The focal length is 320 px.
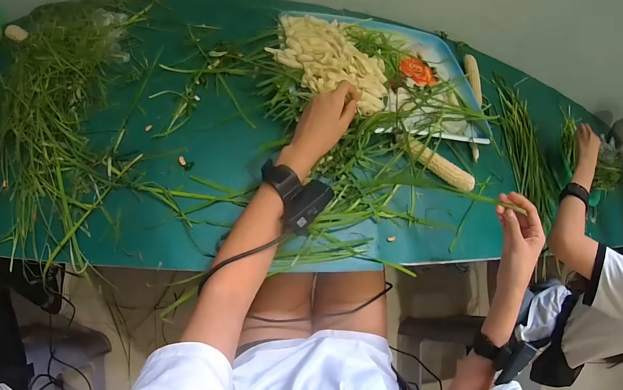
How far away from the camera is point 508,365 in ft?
1.037

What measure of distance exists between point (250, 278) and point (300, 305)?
0.238 metres

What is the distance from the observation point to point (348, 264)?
1.499 ft

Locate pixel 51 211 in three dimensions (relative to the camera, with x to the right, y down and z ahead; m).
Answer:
(-0.388, 0.015, 0.363)

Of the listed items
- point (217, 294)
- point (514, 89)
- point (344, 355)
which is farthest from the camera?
point (514, 89)

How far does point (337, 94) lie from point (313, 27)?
0.214m

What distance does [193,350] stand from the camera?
0.824 ft

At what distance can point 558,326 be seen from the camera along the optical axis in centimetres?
56.1

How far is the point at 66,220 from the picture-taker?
0.364 m

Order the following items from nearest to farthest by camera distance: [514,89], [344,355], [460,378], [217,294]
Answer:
[217,294] < [460,378] < [344,355] < [514,89]

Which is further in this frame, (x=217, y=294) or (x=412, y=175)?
(x=412, y=175)

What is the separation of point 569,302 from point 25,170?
1.163 m

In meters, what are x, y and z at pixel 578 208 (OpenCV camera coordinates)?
(0.509, 0.011, 0.452)

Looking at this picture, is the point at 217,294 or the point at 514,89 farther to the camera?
the point at 514,89

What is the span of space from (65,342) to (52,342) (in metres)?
0.057

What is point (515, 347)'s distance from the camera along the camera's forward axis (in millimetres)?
325

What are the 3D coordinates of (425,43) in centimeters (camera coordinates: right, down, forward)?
(28.9, -39.0, 71.6)

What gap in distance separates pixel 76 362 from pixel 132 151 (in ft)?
2.260

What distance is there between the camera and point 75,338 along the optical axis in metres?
0.667

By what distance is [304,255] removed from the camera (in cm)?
44.0

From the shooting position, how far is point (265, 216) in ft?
1.309

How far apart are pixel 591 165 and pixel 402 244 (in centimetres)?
47.3
